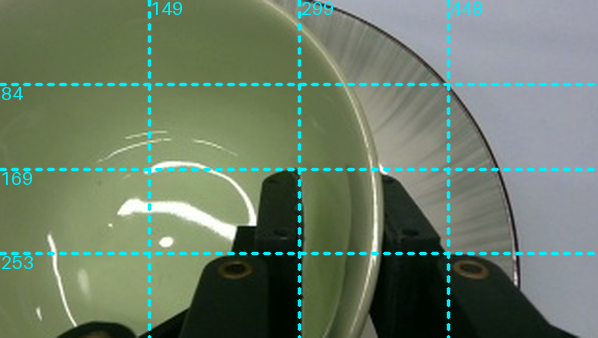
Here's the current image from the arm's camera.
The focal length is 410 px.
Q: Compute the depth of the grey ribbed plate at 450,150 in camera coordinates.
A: approx. 13.0 cm
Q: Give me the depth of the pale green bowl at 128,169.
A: approx. 13.0 cm
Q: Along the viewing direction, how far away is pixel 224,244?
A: approx. 12.7 cm
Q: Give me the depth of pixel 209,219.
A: approx. 13.0 cm
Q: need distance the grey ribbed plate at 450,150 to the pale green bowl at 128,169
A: approx. 10.2 cm
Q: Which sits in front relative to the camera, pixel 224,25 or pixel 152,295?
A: pixel 224,25
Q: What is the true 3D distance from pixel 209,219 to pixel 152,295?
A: approx. 2.8 cm
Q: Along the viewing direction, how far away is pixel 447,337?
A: approx. 6.1 cm
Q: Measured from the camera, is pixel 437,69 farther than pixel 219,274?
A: yes
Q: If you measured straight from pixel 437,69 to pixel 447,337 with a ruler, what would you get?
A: approx. 13.1 cm
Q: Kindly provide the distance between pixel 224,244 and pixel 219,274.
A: approx. 6.4 cm
